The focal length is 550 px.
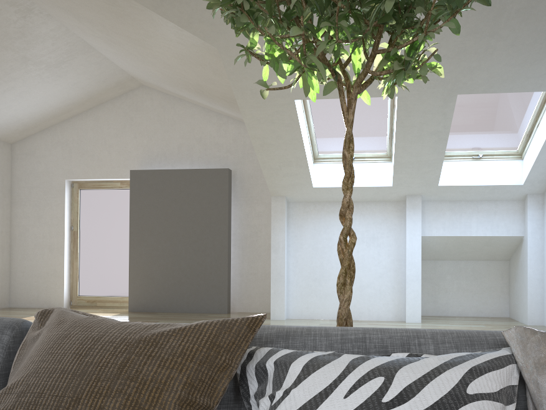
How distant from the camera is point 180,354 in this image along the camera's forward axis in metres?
1.01

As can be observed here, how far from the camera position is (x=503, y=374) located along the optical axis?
962 millimetres

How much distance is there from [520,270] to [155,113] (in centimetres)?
611

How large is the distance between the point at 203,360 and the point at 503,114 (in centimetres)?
616

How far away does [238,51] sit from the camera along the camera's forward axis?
17.3ft

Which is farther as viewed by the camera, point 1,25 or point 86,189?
point 86,189

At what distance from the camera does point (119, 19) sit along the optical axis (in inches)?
224

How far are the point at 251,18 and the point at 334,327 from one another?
2.81ft

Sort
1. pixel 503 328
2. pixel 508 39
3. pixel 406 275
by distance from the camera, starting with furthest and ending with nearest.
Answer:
pixel 406 275 → pixel 503 328 → pixel 508 39

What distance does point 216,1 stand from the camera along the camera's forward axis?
152 cm

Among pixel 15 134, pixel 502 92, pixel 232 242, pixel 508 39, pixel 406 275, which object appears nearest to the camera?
pixel 508 39

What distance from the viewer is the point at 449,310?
812cm

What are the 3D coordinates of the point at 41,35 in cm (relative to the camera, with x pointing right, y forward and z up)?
(-284, 714, 206)

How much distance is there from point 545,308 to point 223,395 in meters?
6.89

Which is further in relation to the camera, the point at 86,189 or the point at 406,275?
the point at 86,189

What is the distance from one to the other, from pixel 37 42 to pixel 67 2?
1607 mm

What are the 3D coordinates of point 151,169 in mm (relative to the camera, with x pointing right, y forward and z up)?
(-1979, 9217, 575)

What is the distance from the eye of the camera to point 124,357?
101 centimetres

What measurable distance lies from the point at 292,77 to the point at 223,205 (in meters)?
3.48

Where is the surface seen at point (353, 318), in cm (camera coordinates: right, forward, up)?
(112, 755, -157)

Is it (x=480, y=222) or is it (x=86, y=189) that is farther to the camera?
(x=86, y=189)

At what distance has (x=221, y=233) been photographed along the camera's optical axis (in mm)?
8569

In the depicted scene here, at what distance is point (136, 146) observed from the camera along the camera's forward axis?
931 centimetres
